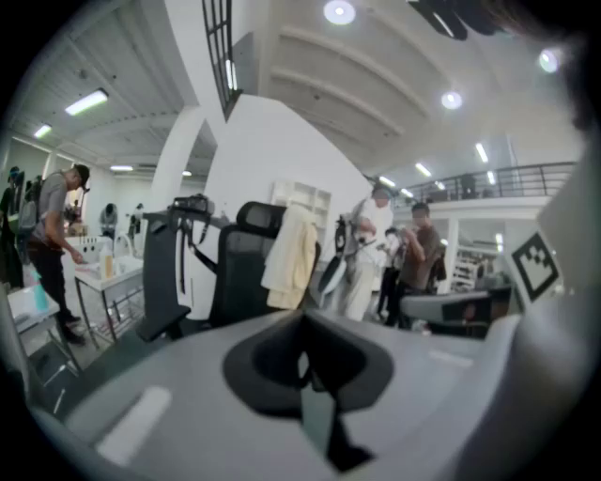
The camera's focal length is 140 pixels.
**Question:** Is there a cream garment in view? Answer yes or no.
**Answer:** yes

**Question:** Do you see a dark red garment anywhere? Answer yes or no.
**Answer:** no

**Question:** Is point x=358, y=183 farther from the camera than point x=416, y=267, or is it the other way around?
**Answer:** point x=358, y=183

**Question:** How far is point x=267, y=304 from the chair at x=238, y=267?
**Answer:** approx. 234mm

